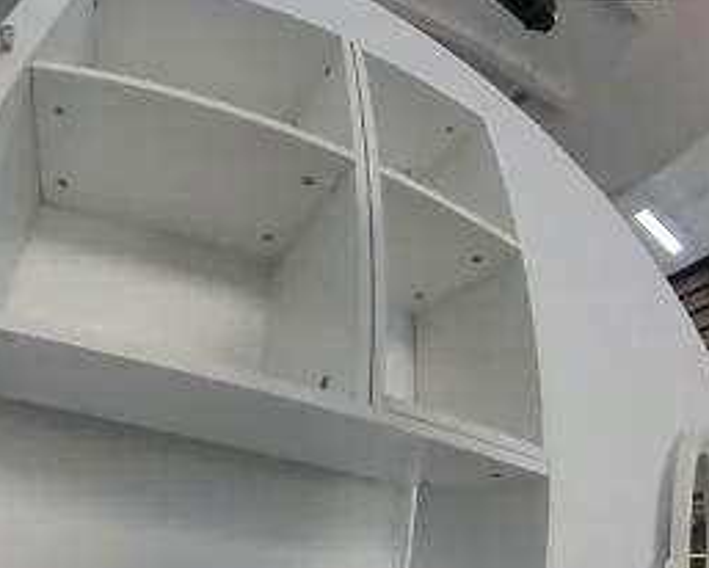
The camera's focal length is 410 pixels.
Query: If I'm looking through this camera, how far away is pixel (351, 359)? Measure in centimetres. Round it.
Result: The camera is 41 cm from pixel (351, 359).
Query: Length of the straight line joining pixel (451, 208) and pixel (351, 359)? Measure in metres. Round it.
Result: Close to 0.30 m.
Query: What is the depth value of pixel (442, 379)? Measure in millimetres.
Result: It's 716 mm away.
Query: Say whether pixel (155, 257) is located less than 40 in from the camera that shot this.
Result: yes
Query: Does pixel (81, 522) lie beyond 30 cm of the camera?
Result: yes
